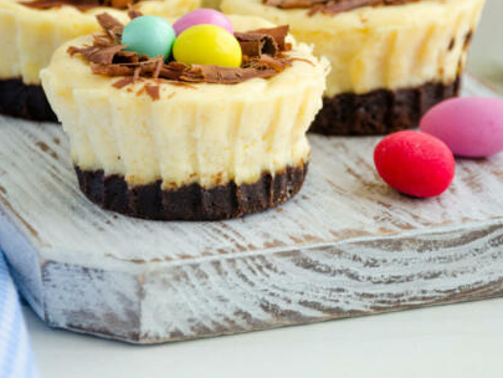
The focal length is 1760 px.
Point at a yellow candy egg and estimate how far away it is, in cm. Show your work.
Pixel: (208, 46)
Edges: (174, 42), (241, 52)
Apparent size = sqrt((241 - 174)^2 + (52 - 42)^2) = 68 px
Real size: about 1.7 cm
Distance = focal length * real size / apparent size = 1760 * 1.7 / 68 = 44.0 cm
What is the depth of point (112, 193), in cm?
43.7
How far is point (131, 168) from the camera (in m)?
0.433
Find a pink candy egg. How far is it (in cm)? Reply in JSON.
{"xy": [475, 124], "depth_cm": 46.0}
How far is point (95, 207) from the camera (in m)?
0.439
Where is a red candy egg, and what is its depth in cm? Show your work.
Pixel: (415, 163)
Edges: (375, 149), (452, 177)
Apparent size = sqrt((452 - 375)^2 + (177 - 149)^2) = 82 px
Real size: about 2.1 cm
Distance = focal length * real size / apparent size = 1760 * 2.1 / 82 = 45.1 cm
